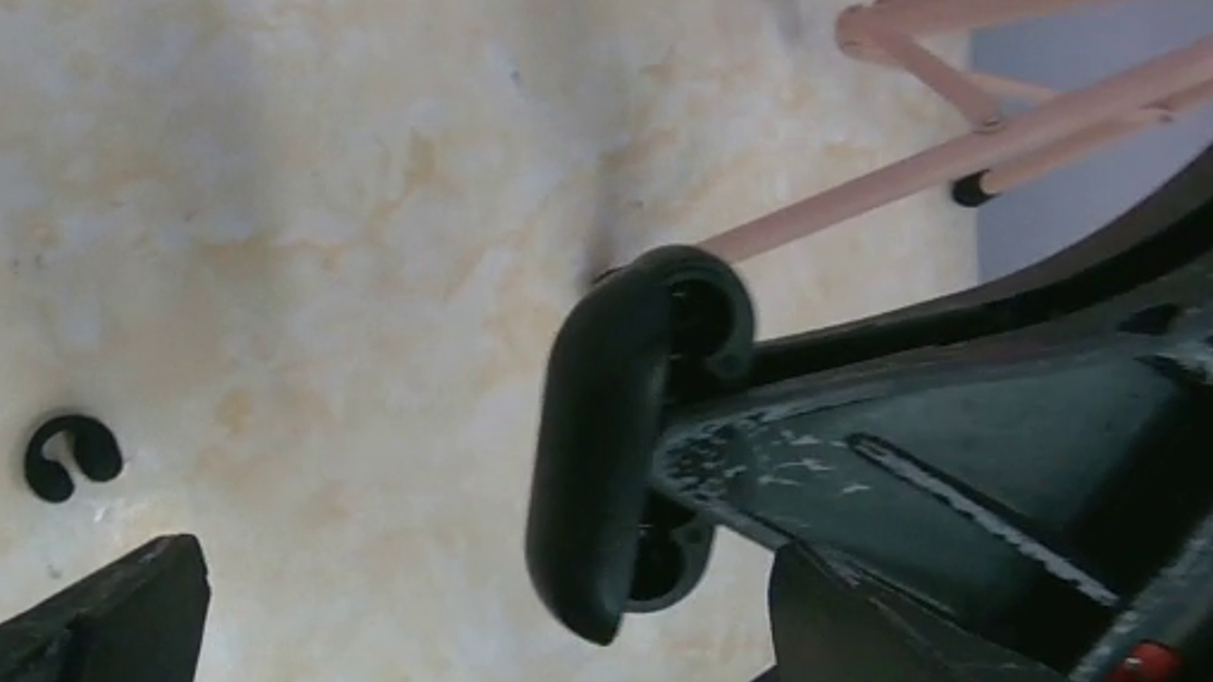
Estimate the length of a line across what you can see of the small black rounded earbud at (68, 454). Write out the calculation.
True size ≈ 2.6 cm
Opposite edges: (24, 475), (112, 434)
Size in the image = √((112 − 24)² + (475 − 434)²) = 97 px
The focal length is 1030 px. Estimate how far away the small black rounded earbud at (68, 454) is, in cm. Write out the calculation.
Depth = focal length × true size ÷ size in the image = 1030 × 2.6 ÷ 97 = 27.6 cm
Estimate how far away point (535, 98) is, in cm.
40.1
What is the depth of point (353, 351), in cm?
35.8
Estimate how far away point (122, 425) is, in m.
0.31
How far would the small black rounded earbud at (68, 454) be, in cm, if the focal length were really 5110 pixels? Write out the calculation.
Depth = focal length × true size ÷ size in the image = 5110 × 2.6 ÷ 97 = 137.0 cm
